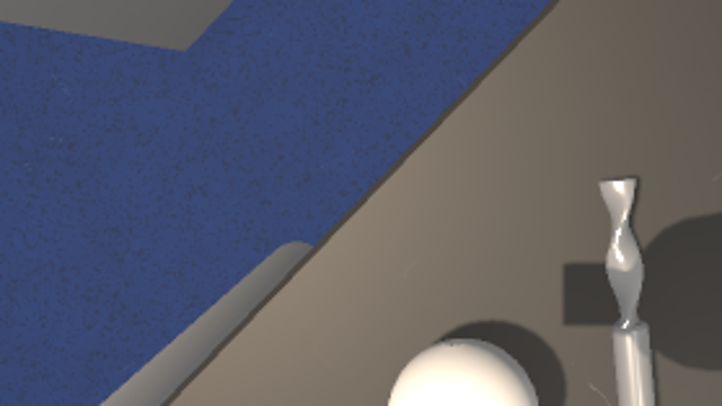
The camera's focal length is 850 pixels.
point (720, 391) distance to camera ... 0.284 m
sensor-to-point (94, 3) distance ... 0.854 m
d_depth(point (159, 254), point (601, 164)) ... 0.984 m
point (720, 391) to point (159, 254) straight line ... 1.059 m
